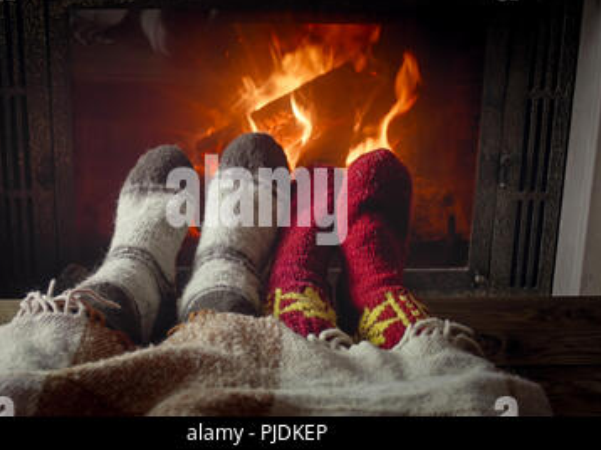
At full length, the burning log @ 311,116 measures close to 33.8 cm.
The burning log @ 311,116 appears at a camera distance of 144.8 cm.
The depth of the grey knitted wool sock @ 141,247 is 107.8 cm.
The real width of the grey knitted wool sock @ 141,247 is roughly 8.2 cm.
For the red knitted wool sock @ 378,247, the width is 8.1 cm.
